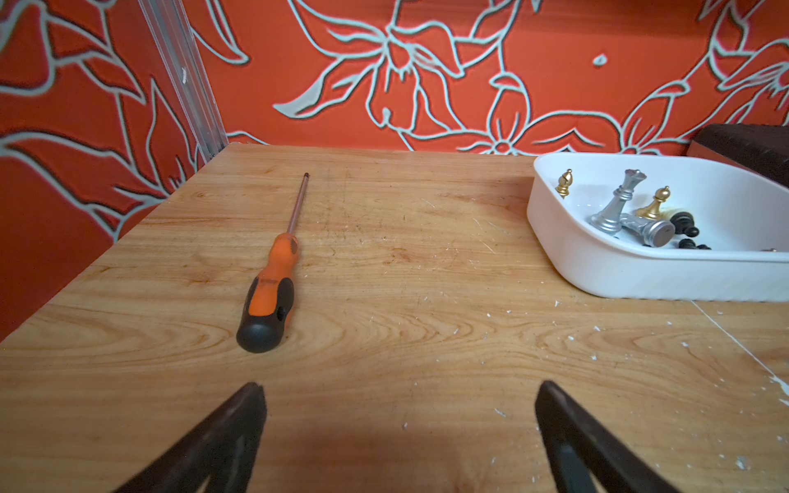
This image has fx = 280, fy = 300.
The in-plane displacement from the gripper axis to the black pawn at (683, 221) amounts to 12.3 inches right and 1.3 inches down.
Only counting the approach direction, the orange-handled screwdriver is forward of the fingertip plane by 3.7 inches.
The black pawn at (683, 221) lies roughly 15.1 inches from the fingertips.
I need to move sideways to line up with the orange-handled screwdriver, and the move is 3.6 inches left.
